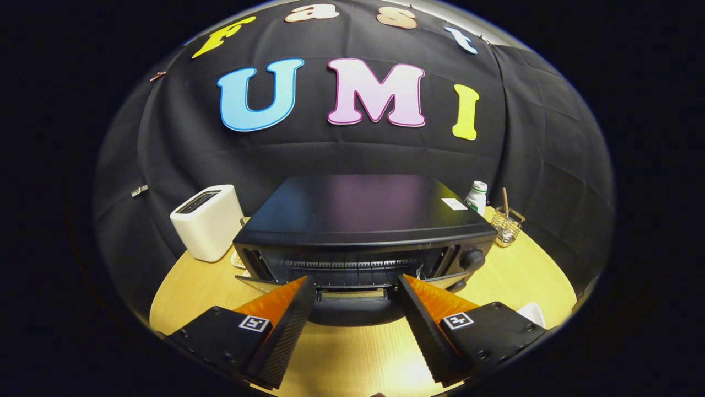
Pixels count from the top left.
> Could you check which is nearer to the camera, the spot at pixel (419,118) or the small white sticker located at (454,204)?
The small white sticker located at (454,204)
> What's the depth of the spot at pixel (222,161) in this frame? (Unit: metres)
~0.530 metres
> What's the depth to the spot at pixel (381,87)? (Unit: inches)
~19.8 inches
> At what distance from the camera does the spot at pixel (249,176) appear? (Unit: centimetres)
~58.7 centimetres
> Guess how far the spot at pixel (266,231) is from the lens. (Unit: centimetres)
~18.6 centimetres
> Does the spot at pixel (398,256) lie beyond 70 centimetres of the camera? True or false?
False
